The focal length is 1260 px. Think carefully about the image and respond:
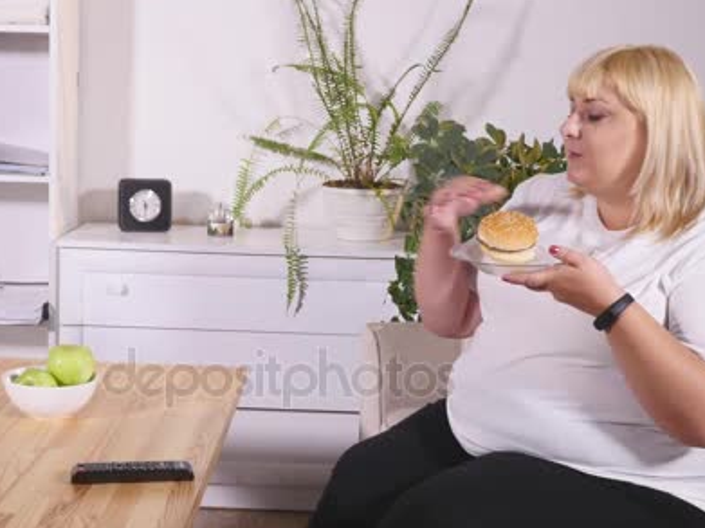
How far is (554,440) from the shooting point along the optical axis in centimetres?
180

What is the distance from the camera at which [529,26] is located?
336 centimetres

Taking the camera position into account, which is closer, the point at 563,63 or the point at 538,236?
the point at 538,236

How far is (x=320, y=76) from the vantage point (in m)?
3.28

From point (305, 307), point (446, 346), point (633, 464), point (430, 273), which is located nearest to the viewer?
point (633, 464)

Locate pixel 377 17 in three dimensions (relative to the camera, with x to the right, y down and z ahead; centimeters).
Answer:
(7, -65, 334)

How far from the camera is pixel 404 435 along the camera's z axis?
2.07 metres

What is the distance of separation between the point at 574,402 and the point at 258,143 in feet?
5.32

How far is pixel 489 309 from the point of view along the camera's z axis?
2.01 metres

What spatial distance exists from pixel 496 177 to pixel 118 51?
1085mm

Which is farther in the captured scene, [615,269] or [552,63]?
[552,63]

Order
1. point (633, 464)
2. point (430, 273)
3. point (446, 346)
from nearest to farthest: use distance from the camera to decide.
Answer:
point (633, 464) < point (430, 273) < point (446, 346)

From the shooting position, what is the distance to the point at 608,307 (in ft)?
5.31

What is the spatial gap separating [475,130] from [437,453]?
1.56 m

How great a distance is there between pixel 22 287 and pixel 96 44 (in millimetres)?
676

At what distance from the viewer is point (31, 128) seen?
332 cm

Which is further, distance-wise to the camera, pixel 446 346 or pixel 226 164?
pixel 226 164

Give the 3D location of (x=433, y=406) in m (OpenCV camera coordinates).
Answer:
(0.14, 0.24, 2.13)

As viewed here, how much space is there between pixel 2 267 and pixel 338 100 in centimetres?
103

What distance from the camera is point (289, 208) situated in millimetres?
3402

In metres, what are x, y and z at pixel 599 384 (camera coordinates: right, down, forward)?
(0.35, 0.17, 1.81)

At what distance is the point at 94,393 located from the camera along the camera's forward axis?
7.12 ft

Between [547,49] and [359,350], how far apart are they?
38.2 inches
